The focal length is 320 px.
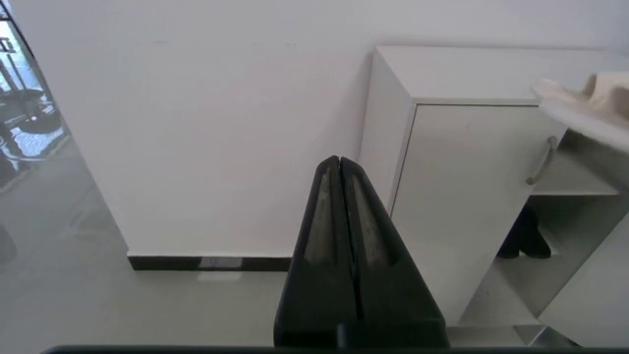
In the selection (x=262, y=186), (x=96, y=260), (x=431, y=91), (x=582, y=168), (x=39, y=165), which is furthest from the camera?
(x=39, y=165)

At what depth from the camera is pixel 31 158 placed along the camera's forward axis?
141.2cm

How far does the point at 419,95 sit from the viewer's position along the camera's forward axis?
17.20 inches

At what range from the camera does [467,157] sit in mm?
507

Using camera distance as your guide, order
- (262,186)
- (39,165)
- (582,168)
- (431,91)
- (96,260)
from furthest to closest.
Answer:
(39,165) > (96,260) > (262,186) > (582,168) > (431,91)

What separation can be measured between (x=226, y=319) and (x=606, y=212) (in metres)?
0.978

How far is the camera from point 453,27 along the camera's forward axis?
61.8 cm

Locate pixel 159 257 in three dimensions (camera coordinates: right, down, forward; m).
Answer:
(-0.495, 0.244, 1.030)

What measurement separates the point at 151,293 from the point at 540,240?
110.5 cm

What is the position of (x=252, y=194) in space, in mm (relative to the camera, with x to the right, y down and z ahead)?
(-167, 35, 875)

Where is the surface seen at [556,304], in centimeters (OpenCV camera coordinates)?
(58.9, 29.9, 77.1)

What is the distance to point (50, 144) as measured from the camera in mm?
1473

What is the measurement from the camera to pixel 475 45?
2.065ft

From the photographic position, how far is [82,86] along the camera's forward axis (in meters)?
0.673

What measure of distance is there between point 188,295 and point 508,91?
1006mm

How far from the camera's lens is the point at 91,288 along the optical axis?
3.396 feet

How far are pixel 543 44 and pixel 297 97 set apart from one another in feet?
1.629

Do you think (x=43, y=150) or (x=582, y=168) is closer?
(x=582, y=168)

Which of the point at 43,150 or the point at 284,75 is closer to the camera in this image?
the point at 284,75

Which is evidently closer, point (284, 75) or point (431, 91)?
point (431, 91)

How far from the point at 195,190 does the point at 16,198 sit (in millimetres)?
975

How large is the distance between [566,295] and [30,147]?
80.52 inches

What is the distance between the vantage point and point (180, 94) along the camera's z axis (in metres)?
0.690
